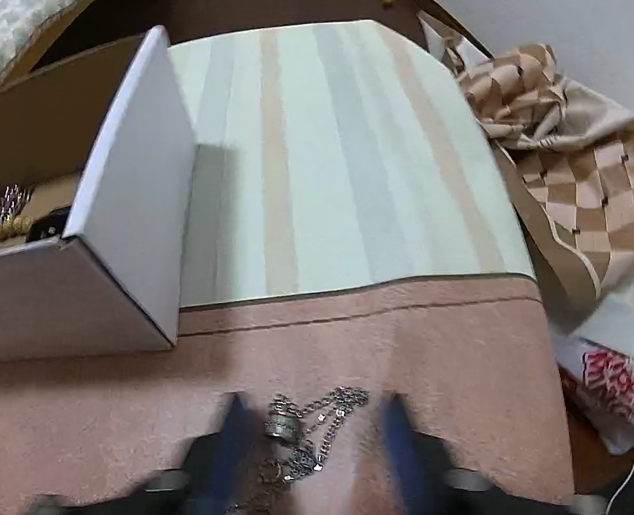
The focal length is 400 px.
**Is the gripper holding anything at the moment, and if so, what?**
It isn't clearly holding anything; a silver chain lies on the surface between its open fingers.

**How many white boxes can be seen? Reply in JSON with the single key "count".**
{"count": 1}

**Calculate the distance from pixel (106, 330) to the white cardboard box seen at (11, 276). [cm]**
3.9 centimetres

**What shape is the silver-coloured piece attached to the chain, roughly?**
A short cylinder

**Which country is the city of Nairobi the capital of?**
Nairobi is the capital of Kenya.

